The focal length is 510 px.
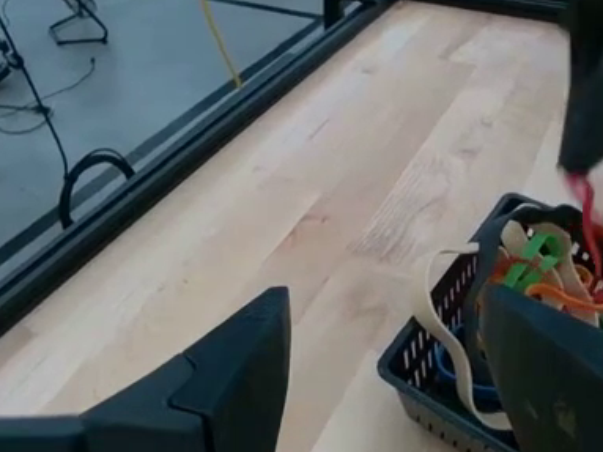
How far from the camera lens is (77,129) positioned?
2.076 m

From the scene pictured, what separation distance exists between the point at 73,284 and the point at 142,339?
7.4 cm

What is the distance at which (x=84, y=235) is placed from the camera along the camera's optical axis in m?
0.359

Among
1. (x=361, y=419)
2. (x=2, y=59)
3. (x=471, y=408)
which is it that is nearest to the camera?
(x=471, y=408)

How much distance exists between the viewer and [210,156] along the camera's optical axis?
0.437 m

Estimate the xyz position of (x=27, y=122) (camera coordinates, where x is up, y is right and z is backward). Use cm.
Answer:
(42.9, -112.2, -215.1)

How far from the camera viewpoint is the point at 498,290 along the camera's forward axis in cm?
9.7

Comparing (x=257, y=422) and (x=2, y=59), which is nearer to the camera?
(x=257, y=422)

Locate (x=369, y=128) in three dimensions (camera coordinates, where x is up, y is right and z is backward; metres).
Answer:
(0.088, 0.062, -0.454)

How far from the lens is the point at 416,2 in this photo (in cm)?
66.1

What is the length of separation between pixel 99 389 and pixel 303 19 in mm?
2753

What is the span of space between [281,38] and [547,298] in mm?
2545

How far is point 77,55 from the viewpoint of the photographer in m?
2.592

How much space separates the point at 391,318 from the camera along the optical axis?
0.303 meters

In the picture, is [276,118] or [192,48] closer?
[276,118]

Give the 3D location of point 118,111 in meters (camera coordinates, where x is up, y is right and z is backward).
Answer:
(0.483, -0.760, -2.171)

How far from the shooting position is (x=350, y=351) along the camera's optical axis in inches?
11.38

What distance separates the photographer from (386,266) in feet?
1.091

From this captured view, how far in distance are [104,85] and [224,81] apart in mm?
548

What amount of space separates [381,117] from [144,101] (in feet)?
6.388

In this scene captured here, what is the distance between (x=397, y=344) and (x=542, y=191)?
0.217 m

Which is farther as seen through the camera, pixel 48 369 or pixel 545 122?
pixel 545 122

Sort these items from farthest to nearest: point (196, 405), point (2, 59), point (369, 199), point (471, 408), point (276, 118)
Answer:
point (2, 59) → point (276, 118) → point (369, 199) → point (471, 408) → point (196, 405)
